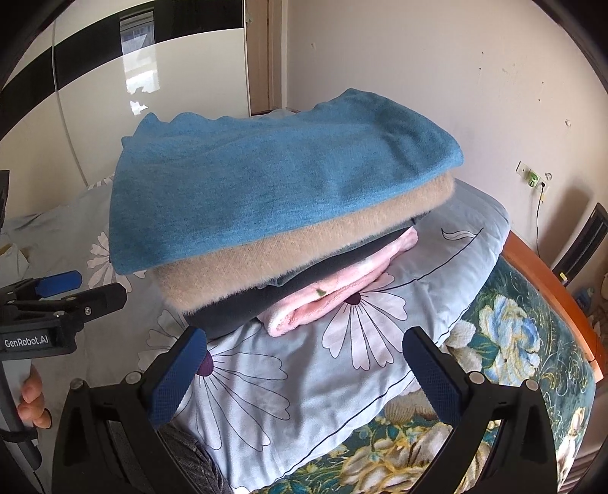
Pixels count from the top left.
Query: From the camera's viewpoint, is the point at [226, 102] closer in than the point at [466, 357]?
A) No
B) Yes
Result: A
Query: Identify whichever of the point at [365, 88] and the point at [442, 242] lies farther from the camera.
A) the point at [365, 88]
B) the point at [442, 242]
Result: A
Query: How far away from the viewer does the point at [232, 243] sit?
A) 148 mm
B) 318 mm
Result: A
